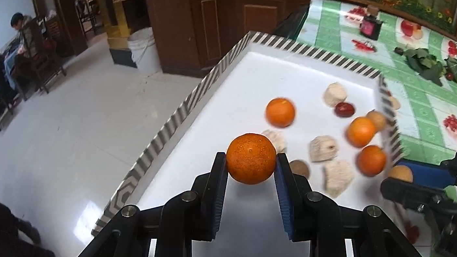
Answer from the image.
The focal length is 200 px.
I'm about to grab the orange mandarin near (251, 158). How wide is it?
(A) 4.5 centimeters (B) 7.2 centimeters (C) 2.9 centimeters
C
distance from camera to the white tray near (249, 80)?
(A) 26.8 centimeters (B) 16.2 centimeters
A
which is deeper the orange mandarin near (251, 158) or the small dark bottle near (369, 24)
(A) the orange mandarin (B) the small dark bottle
B
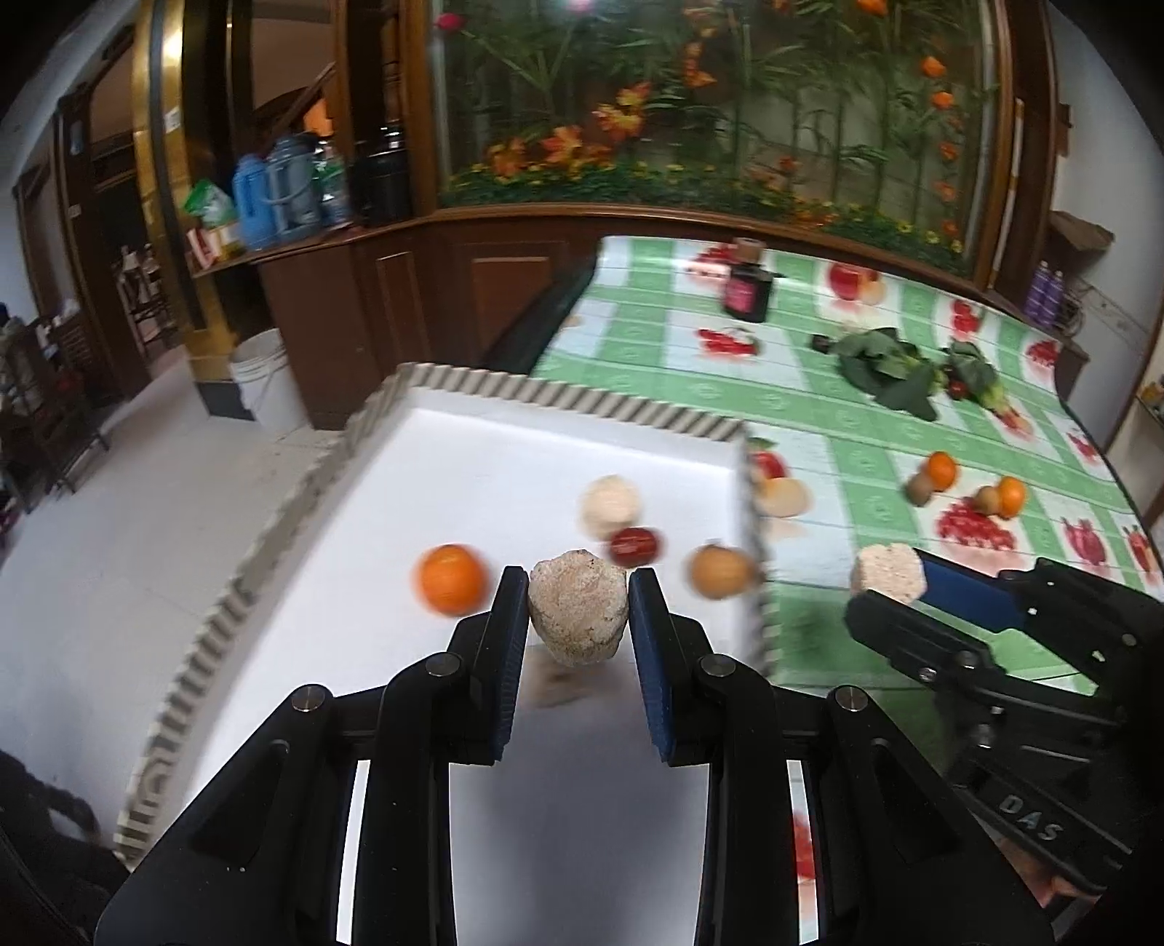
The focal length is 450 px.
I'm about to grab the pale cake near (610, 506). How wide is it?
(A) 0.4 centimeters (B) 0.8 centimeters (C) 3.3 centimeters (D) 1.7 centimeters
C
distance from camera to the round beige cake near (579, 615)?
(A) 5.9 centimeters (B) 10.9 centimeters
B
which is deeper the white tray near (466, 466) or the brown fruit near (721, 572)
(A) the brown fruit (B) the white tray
B
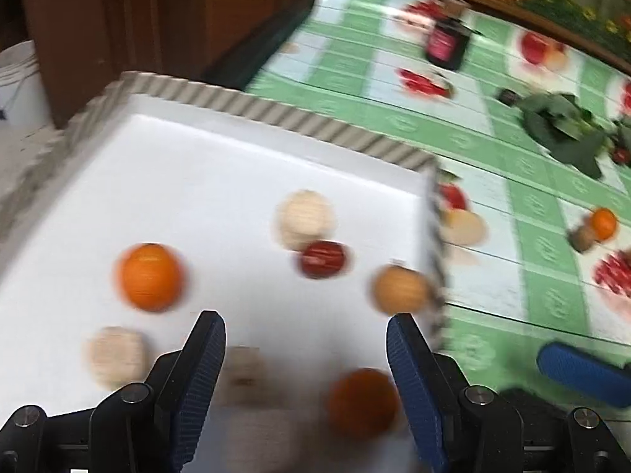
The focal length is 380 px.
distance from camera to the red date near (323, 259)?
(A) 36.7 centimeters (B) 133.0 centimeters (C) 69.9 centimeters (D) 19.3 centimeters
D
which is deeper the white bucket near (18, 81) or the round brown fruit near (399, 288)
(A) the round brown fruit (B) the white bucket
B
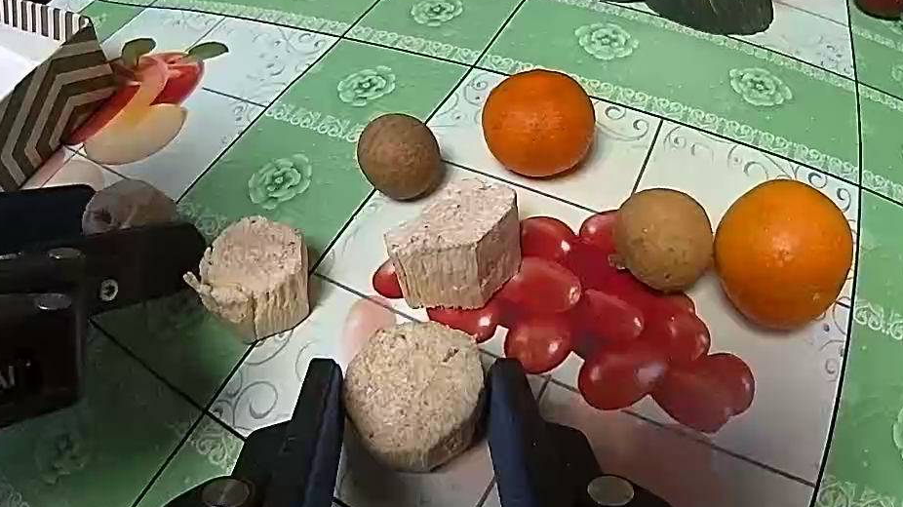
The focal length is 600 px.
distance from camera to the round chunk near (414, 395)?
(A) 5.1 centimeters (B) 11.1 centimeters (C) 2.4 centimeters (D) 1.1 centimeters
B
